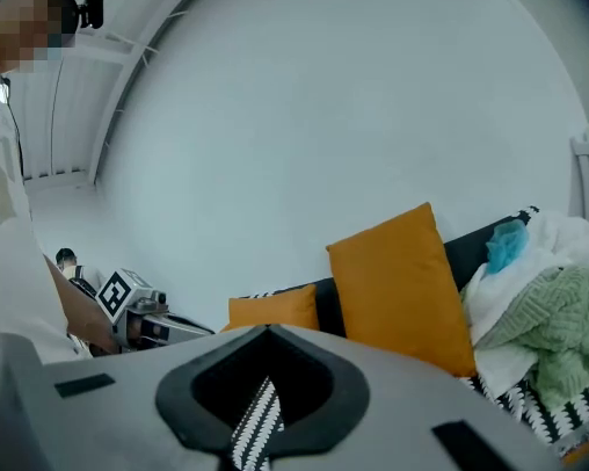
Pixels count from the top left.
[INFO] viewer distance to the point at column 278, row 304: 61.3 cm
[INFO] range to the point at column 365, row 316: 45.8 cm
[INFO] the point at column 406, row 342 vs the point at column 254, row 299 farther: the point at column 254, row 299
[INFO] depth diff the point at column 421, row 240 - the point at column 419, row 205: -8.1 cm
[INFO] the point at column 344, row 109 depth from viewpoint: 49.8 cm
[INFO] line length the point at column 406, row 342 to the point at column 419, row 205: 40.2 cm
